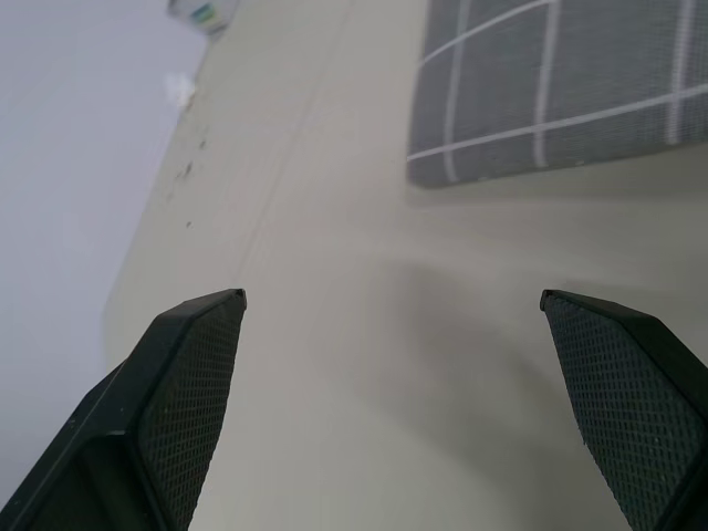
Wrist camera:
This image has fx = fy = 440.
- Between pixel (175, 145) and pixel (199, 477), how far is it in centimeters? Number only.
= 59.4
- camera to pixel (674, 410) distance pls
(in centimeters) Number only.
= 6.0
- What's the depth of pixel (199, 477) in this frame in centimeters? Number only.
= 7.3
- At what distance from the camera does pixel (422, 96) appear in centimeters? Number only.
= 17.3
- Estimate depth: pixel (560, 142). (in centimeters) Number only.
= 11.9
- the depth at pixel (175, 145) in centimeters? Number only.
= 58.9
